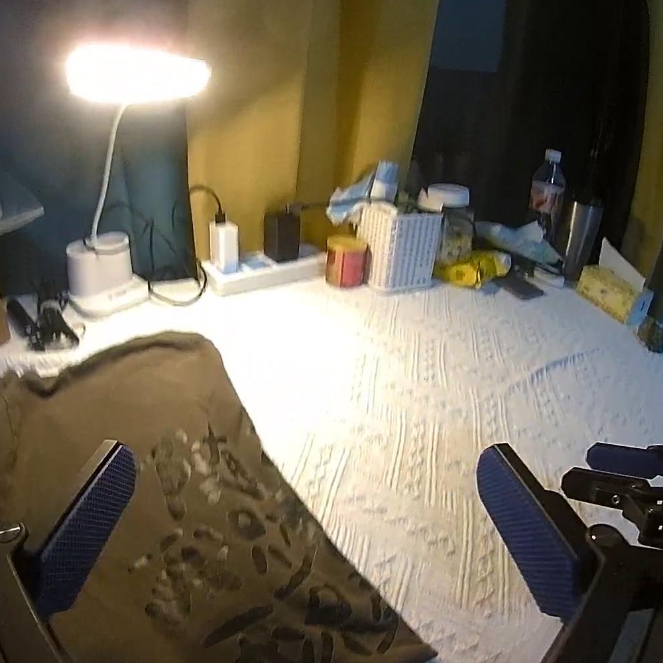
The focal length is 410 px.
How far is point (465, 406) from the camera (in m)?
0.358
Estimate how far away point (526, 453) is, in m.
0.303
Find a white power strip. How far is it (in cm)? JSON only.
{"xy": [264, 272], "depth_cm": 52.8}
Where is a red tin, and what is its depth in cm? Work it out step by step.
Position in the image: (347, 260)
Edges: (326, 260), (367, 261)
Span in the image = sqrt((367 - 326)**2 + (261 - 260)**2) = 41 px
True span ~ 5.6 cm
Distance from the camera = focal length * true span / span in the image = 410 * 5.6 / 41 = 56.0 cm
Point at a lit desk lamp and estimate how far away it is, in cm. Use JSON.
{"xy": [136, 75], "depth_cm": 29.7}
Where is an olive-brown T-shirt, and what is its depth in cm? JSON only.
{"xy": [152, 488], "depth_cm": 24.4}
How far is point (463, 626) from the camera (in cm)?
17.8
